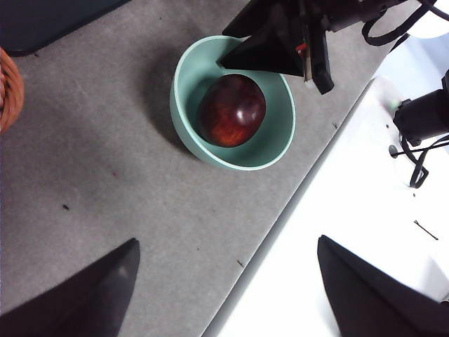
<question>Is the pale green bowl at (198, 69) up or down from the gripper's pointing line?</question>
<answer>In the gripper's own frame, pointing straight at the pale green bowl at (198, 69) requires the gripper to move up.</answer>
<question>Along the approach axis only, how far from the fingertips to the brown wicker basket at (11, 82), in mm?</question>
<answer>Looks like 86 millimetres.</answer>
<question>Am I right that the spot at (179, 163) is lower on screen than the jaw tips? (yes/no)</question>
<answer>No.</answer>
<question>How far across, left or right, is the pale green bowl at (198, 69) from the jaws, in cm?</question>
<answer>For the pale green bowl at (198, 69): 3.0 centimetres to the left.</answer>
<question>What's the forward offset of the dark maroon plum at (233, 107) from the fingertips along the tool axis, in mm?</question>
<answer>164 millimetres along the approach axis.</answer>
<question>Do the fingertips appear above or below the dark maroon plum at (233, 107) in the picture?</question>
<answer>The fingertips appear below the dark maroon plum at (233, 107) in the picture.</answer>
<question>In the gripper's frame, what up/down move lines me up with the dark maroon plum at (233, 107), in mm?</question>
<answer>The gripper's vertical error to the dark maroon plum at (233, 107), expressed in its own frame, is 26 millimetres up.</answer>
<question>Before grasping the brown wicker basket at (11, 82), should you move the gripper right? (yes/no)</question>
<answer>No</answer>
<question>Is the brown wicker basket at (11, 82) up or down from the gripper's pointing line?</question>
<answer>For pointing at the brown wicker basket at (11, 82), the required vertical shift in gripper coordinates is up.</answer>
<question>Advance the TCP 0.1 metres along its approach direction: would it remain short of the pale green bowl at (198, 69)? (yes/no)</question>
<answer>Yes</answer>
